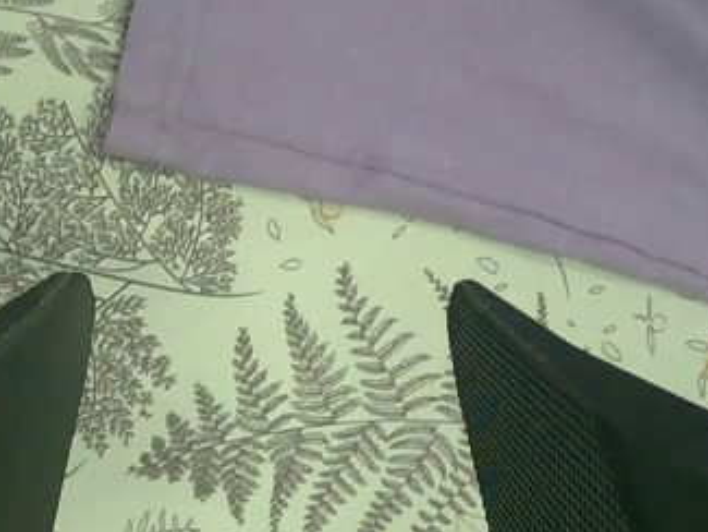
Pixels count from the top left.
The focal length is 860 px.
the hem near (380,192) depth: 11 inches.
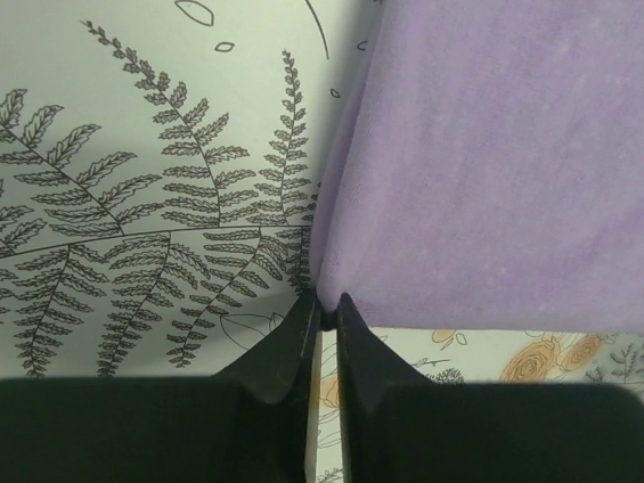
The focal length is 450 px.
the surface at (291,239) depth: 5 inches.
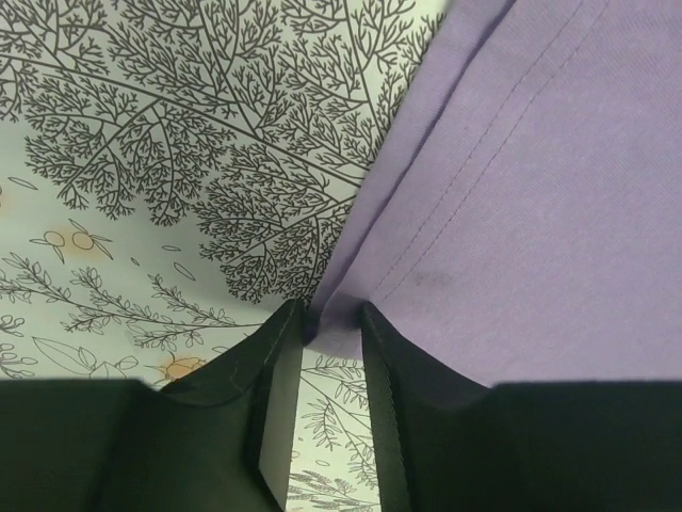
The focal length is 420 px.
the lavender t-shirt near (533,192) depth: 5 inches.
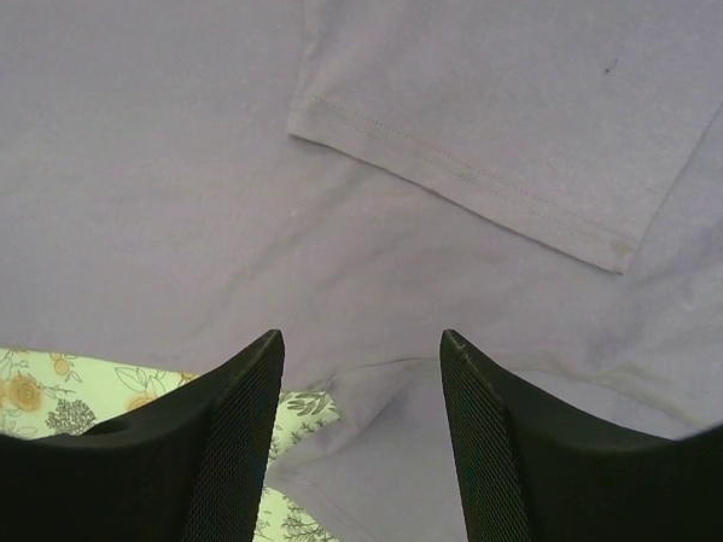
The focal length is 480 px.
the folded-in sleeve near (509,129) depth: 9 inches.
